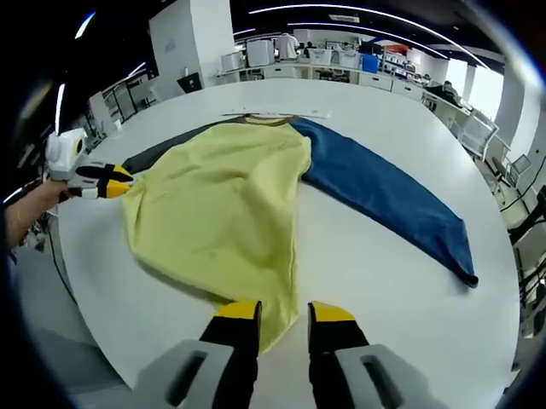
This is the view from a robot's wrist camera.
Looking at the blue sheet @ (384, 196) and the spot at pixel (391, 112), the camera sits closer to the blue sheet @ (384, 196).
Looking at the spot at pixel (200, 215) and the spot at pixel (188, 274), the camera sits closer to the spot at pixel (188, 274).
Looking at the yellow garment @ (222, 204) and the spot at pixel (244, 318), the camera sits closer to the spot at pixel (244, 318).
